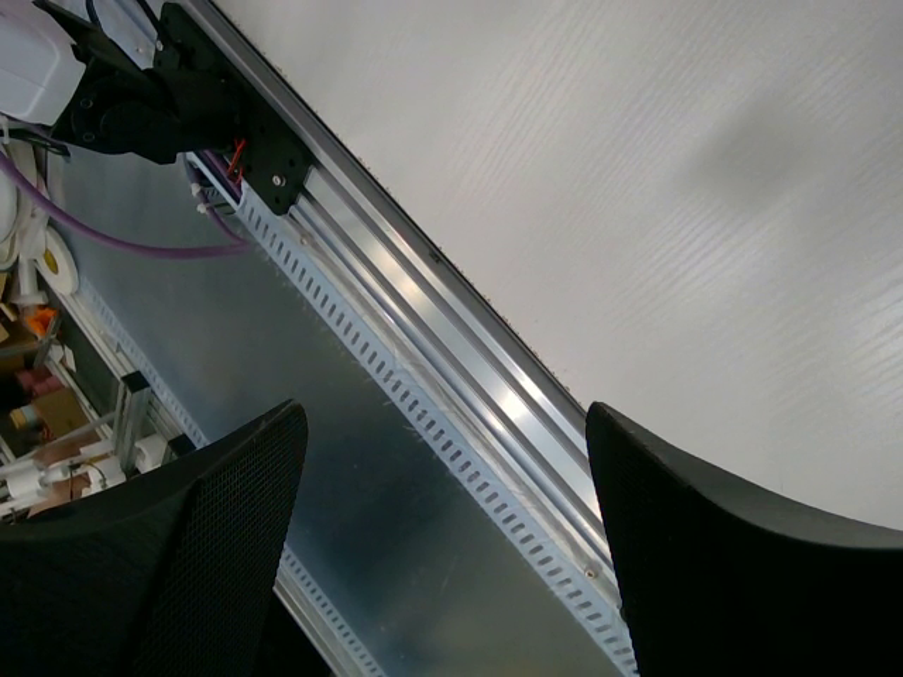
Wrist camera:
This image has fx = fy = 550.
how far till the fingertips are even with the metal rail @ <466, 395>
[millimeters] 159 millimetres
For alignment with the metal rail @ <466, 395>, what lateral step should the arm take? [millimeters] 12 millimetres right
